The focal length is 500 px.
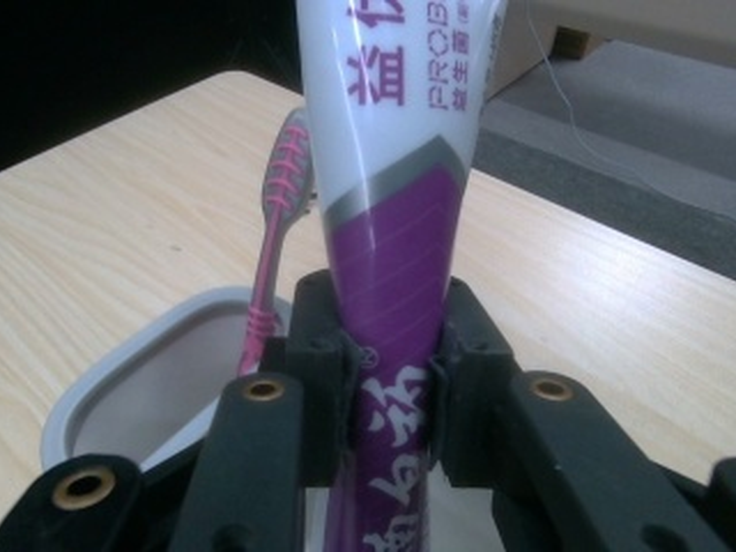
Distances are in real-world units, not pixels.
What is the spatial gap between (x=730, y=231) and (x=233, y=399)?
1576mm

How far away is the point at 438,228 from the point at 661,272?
11.78 inches

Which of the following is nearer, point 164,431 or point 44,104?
point 164,431

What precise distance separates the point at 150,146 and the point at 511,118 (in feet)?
4.850

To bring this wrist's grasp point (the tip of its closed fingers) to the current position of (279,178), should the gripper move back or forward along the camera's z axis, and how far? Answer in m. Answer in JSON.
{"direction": "forward", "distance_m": 0.031}

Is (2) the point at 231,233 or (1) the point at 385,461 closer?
(1) the point at 385,461

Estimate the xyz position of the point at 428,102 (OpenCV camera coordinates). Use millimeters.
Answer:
(9, -26, 76)

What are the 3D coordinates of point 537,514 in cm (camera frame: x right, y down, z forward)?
(2.3, 3.2, 6.9)

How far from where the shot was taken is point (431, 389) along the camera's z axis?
0.280ft

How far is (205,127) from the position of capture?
0.432 metres

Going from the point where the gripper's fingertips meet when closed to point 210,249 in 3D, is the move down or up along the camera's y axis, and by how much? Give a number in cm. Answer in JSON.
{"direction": "up", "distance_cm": 2.4}

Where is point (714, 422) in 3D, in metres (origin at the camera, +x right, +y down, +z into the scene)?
(0.170, 0.072, 0.258)

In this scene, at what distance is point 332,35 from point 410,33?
0.038 feet

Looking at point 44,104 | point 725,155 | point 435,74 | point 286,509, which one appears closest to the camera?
point 286,509

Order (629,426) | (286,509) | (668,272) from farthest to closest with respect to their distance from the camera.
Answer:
(668,272), (629,426), (286,509)

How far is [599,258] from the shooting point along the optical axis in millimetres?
333

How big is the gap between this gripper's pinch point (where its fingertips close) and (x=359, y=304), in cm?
3.1

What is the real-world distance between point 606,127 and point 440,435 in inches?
71.03

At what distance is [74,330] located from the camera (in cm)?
28.0

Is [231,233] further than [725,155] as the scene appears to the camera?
No

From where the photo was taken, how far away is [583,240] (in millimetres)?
345

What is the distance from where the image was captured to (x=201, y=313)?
0.497 feet

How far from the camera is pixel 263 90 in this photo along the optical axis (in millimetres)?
478

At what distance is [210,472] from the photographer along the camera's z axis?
5.4cm

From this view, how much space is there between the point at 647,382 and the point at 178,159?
0.360 metres

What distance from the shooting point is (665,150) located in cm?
156.3

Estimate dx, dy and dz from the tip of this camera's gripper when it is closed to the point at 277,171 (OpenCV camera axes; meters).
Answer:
(-0.027, -0.037, 0.033)
